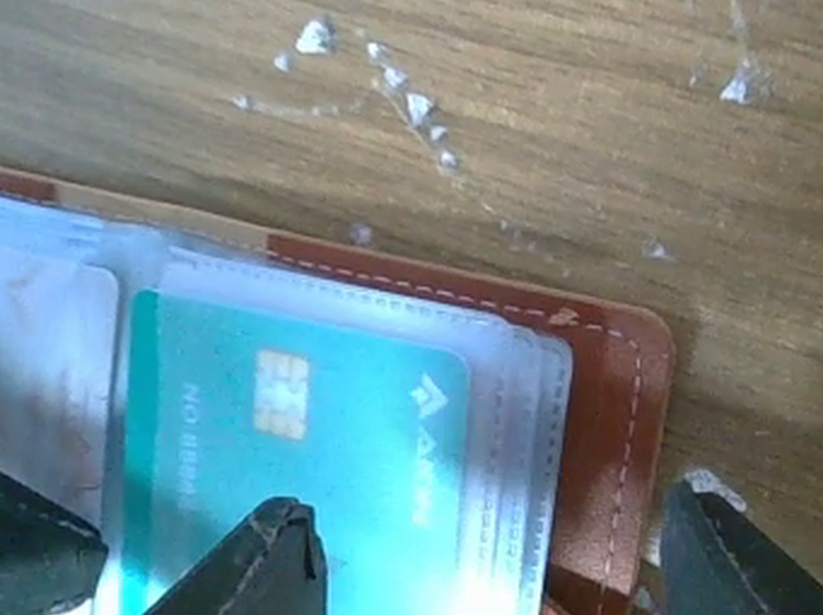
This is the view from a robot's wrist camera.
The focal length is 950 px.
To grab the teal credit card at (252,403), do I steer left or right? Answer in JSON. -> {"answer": "left"}
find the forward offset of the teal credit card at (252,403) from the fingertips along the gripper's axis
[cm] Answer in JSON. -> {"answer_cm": 3.0}
